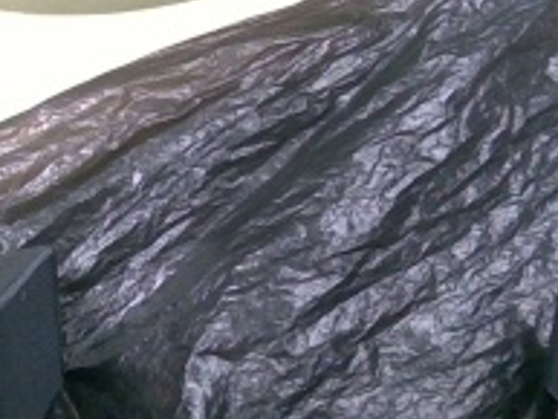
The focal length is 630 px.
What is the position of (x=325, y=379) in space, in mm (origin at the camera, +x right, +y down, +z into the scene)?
(7, 26, 97)

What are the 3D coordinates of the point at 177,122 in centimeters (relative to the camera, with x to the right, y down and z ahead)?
(-1.9, -1.6, 11.8)

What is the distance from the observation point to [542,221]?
0.116 m

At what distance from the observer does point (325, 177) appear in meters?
0.119

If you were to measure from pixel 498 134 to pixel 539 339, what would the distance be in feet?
0.137

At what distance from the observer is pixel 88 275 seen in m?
0.105

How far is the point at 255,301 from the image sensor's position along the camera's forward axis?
0.339ft

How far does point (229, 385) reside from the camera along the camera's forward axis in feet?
0.309

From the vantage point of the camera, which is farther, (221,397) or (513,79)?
(513,79)

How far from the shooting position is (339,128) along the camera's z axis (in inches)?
4.91

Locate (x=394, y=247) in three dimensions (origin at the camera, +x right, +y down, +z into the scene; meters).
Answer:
(0.020, 0.007, 0.112)

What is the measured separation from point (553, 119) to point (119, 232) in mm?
88

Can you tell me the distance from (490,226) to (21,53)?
0.105 metres

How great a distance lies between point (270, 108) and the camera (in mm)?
124

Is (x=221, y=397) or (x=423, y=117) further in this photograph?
(x=423, y=117)

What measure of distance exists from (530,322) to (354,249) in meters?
0.032

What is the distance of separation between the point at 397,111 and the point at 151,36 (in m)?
0.058

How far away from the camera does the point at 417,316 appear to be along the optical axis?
106 millimetres

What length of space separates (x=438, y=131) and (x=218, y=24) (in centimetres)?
5.2

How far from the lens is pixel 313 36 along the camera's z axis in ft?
0.438
